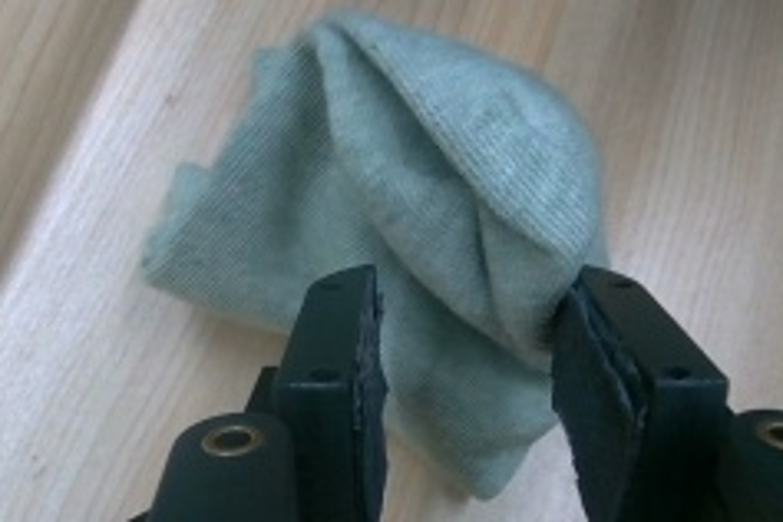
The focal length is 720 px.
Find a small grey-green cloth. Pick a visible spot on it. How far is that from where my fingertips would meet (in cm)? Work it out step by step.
Where the fingertips would meet: pixel (480, 384), depth ~ 11.4 cm
Small grey-green cloth: pixel (408, 163), depth ~ 9.8 cm
Ahead = object depth - fingertip depth = 9.8 - 11.4 = -1.6 cm
Right of the fingertips ~ -1.1 cm
Down from the fingertips ~ -3.1 cm
Distance = sqrt(ahead**2 + right**2 + down**2) = sqrt((-1.6)**2 + (-1.1)**2 + (-3.1)**2) = 3.7 cm
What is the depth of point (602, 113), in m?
0.170
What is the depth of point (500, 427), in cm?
12.4
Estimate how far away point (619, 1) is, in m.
0.179
